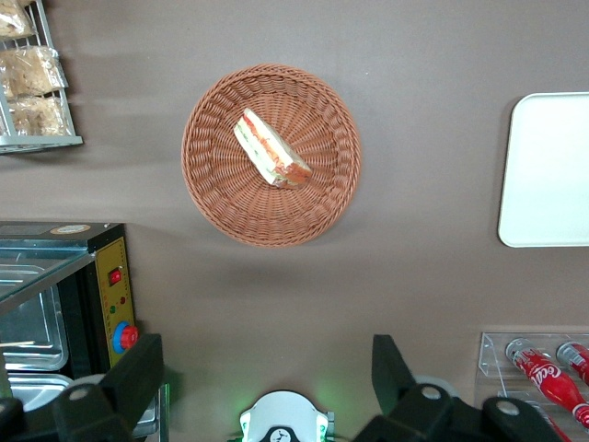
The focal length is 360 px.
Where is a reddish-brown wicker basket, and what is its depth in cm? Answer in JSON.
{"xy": [259, 214], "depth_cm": 64.5}
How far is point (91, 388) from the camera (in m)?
0.107
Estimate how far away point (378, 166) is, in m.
0.630
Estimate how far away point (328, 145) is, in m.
0.610
